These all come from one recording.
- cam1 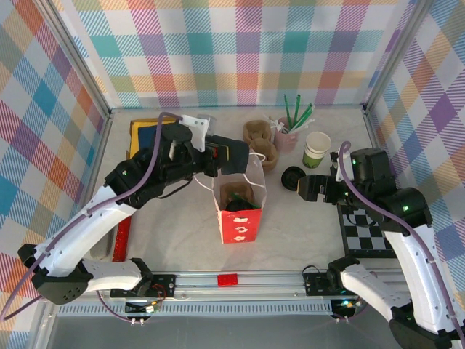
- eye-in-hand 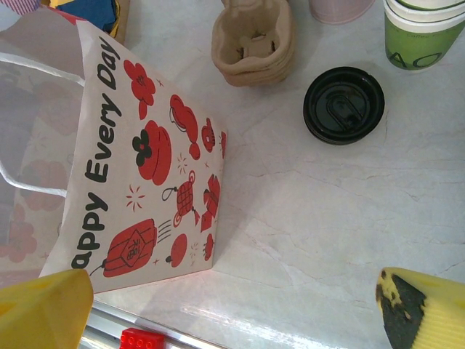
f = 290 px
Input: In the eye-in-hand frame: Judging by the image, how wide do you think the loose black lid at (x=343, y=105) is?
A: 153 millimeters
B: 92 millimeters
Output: B
